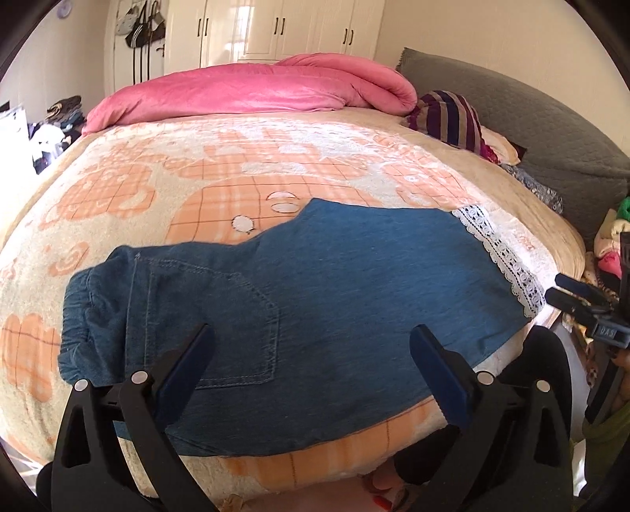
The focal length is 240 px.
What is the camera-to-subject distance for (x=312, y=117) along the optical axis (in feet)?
2.392

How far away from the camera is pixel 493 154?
35.27 inches

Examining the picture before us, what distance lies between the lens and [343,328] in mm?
182

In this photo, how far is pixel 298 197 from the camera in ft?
1.062

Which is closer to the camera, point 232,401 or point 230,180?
point 232,401

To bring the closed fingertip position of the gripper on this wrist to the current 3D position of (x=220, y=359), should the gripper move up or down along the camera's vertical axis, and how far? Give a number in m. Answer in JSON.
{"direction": "down", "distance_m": 0.031}

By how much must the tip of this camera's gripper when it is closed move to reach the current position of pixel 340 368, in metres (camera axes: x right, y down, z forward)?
(0.019, 0.042, 0.028)

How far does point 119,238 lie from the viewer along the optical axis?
8.51 inches

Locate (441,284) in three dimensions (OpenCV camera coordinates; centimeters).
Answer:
(13.7, 2.7, 23.1)

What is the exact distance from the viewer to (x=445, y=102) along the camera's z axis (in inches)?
36.45

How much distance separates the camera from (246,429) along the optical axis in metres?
0.116

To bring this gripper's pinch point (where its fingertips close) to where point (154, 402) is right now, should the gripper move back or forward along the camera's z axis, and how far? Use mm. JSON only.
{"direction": "back", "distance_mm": 77}

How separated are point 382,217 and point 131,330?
28.8 centimetres

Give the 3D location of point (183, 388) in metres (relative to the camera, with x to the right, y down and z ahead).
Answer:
(-0.048, 0.048, 0.071)

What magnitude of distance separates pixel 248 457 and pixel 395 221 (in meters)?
0.291

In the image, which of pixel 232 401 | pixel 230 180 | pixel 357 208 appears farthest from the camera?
pixel 230 180

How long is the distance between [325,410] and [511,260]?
12.68 inches

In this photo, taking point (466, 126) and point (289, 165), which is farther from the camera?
point (466, 126)

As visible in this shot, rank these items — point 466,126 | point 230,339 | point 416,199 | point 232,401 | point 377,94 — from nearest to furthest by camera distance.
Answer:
1. point 232,401
2. point 230,339
3. point 416,199
4. point 466,126
5. point 377,94

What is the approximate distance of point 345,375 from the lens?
0.155 m

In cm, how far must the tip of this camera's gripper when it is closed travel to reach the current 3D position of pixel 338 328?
5.8

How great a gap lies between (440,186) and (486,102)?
1.395 meters

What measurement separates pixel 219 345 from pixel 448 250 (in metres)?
0.274

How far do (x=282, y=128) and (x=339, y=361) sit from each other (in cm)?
58.8

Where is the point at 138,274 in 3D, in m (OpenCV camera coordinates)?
(-0.130, 0.011, 0.145)

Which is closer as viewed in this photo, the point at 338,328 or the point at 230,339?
the point at 230,339

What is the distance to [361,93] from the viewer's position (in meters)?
1.074
